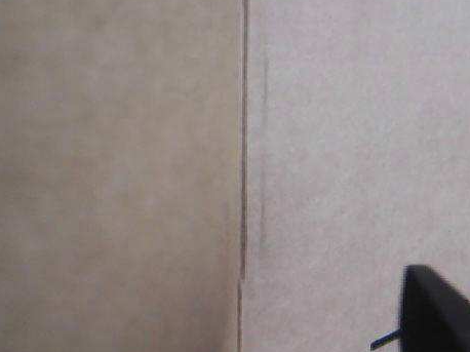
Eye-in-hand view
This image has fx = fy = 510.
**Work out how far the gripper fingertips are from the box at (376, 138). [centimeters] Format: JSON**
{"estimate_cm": 8}

